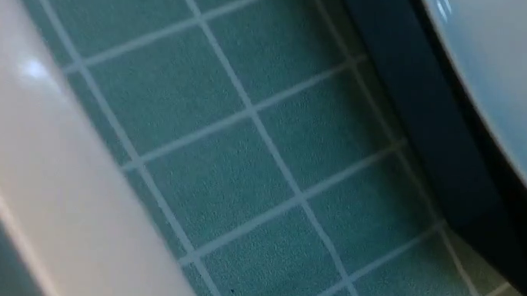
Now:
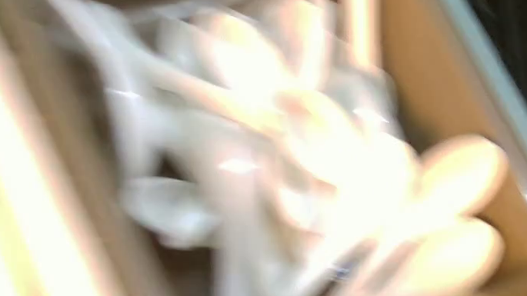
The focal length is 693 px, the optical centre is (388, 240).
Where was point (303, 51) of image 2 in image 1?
out of view
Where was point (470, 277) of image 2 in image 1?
out of view
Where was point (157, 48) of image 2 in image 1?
out of view
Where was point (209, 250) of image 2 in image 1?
out of view
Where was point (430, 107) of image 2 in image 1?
out of view
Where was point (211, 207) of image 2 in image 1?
out of view
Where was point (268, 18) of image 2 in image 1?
out of view
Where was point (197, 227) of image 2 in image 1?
out of view
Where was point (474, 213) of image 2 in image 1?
out of view
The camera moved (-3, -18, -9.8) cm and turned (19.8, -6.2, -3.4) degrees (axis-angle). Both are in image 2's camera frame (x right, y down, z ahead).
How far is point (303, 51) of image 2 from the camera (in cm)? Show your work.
Match in image 1: out of view, so can't triangulate
Estimated depth ≈ 40.2 cm
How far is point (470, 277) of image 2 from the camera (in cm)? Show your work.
Match in image 1: out of view, so can't triangulate
Estimated depth ≈ 40.3 cm
